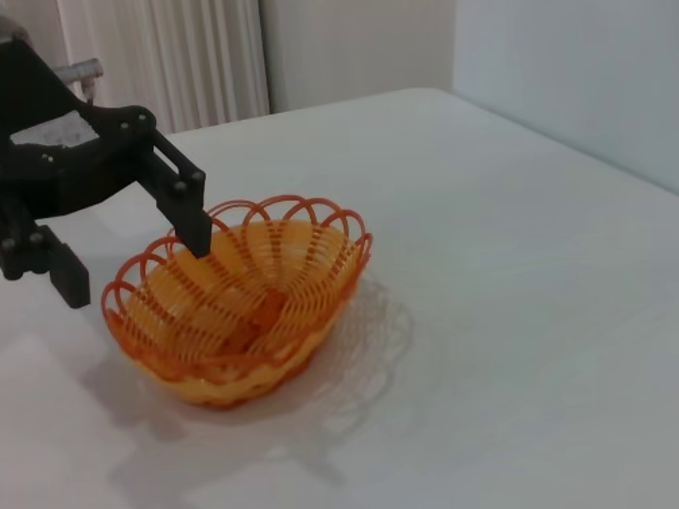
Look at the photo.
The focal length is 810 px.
How far back from the lens is pixel (474, 151)? Reply in plain English.
=> Its depth is about 0.691 m.
depth of pixel (377, 490)
Reply in plain English.
=> Its depth is about 0.337 m.
If I'm looking through this camera, how far away is pixel (516, 364)? Reply in plain English.
=> 0.412 m or so.
camera to pixel (457, 319) distance pls
Reply in plain English.
=> It's 0.454 m away.
What depth does the camera see pixel (198, 233) at? Reply in plain English.
=> Depth: 0.382 m.
Estimate the true distance between pixel (198, 233) and pixel (474, 151). Reply in plain English.
=> About 0.365 m, straight-line.
What's the distance to pixel (159, 98) from the camera position? Reply in plain English.
=> 2.040 m or so.
In this picture, how far from the camera is pixel (272, 59)? Reply in plain English.
=> It's 2.097 m away.
